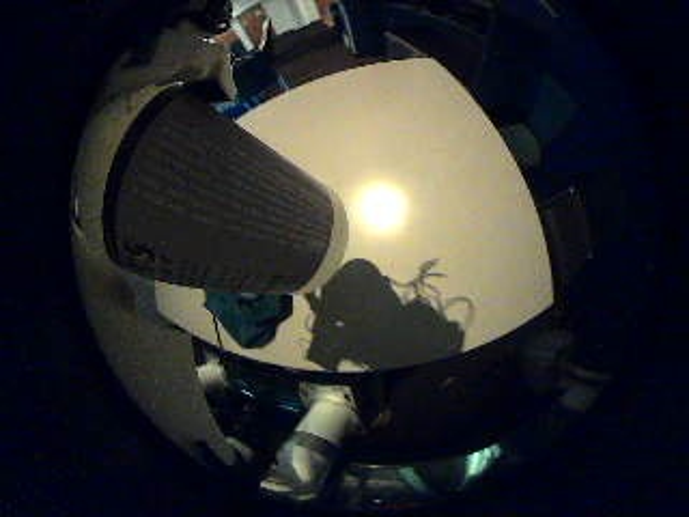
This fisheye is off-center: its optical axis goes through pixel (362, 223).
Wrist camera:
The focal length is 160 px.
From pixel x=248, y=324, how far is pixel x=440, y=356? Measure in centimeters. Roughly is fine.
Somewhere around 35 centimeters.

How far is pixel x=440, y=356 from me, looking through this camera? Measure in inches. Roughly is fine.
Somewhere near 8 inches.

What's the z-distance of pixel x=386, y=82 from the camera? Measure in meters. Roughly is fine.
Pixel x=386, y=82 sits about 0.41 meters away.

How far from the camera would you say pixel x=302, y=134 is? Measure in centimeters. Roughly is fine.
It's 39 centimeters away.

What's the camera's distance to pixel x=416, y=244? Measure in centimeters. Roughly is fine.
That's 27 centimeters.

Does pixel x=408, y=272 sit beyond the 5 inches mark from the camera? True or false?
true

